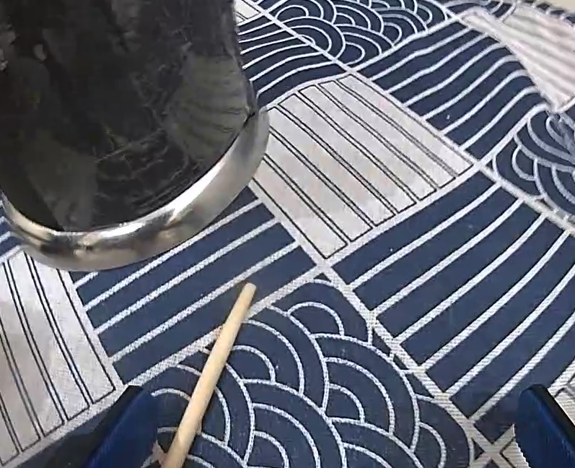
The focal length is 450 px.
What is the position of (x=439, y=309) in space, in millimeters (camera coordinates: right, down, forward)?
(45, 22, 126)

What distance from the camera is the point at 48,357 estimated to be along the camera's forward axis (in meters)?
0.125

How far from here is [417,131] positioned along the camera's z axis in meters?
0.168

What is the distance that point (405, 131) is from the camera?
0.552 ft

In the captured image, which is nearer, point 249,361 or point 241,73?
point 249,361

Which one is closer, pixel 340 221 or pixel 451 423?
pixel 451 423

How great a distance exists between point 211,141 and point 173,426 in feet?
0.291

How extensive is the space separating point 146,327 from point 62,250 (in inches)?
1.76

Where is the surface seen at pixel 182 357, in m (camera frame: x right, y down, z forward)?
(-0.031, 0.035, 0.123)

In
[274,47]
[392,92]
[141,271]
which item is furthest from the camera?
[274,47]

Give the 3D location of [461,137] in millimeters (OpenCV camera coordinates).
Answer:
(68, -39, 165)

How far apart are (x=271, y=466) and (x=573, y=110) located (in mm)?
195

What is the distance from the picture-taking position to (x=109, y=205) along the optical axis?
13.3 cm

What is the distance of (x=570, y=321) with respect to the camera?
0.119 metres

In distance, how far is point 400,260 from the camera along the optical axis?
13.6cm

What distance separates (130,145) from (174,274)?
0.142 ft

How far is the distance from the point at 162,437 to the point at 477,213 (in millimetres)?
125

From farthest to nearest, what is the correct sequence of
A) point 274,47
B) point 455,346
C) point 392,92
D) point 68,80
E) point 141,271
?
point 274,47 → point 392,92 → point 141,271 → point 455,346 → point 68,80

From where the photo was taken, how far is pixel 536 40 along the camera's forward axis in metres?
0.199

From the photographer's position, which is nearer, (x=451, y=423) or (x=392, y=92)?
(x=451, y=423)

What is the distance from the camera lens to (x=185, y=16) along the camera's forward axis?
0.105 m

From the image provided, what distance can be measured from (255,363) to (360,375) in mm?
30

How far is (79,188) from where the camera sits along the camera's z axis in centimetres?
12.5
